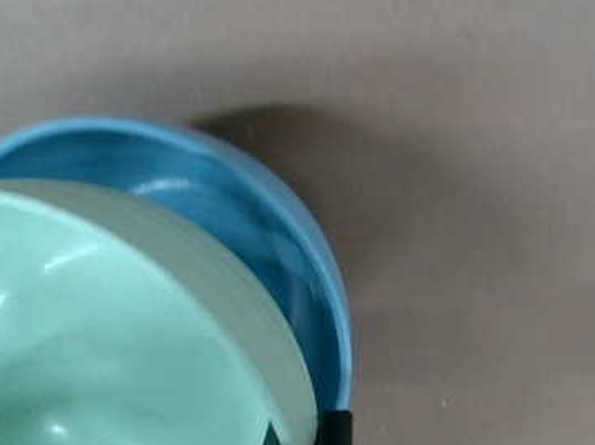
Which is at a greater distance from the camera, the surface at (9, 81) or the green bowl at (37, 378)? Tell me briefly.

The surface at (9, 81) is the more distant one.

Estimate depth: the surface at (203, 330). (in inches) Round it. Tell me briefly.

Somewhere near 7 inches.

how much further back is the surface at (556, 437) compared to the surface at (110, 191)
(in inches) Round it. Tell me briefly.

3 inches more distance.

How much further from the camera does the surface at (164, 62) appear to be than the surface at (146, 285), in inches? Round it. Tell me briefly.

2 inches farther.

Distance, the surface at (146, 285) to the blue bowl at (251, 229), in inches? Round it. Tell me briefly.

It comes to 2 inches.

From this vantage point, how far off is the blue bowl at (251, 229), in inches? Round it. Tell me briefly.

The blue bowl at (251, 229) sits about 8 inches away.

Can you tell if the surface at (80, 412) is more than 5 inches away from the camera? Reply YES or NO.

YES

